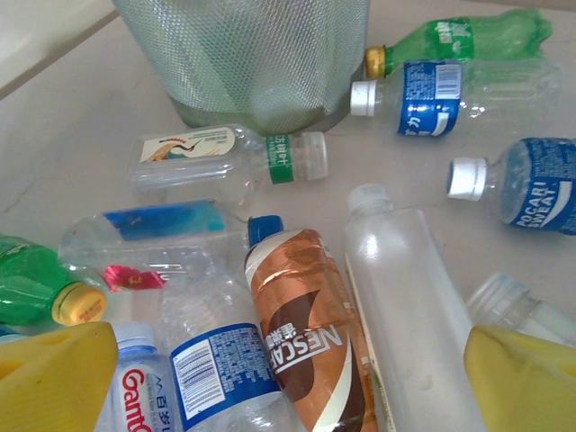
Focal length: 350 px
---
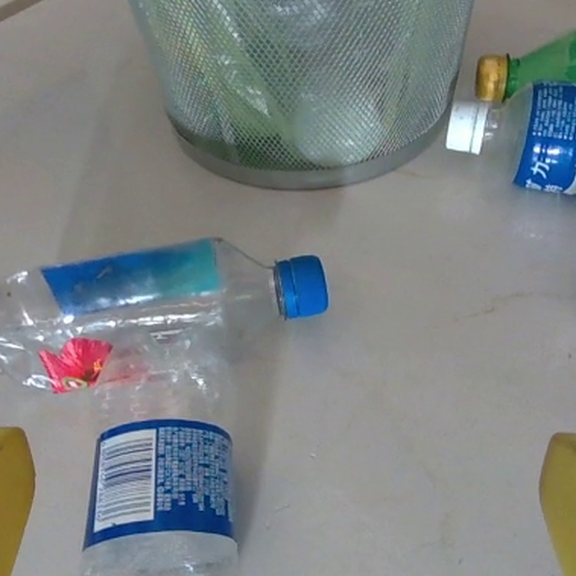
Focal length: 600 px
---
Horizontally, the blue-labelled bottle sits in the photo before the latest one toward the right.
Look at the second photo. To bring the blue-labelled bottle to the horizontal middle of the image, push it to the right.
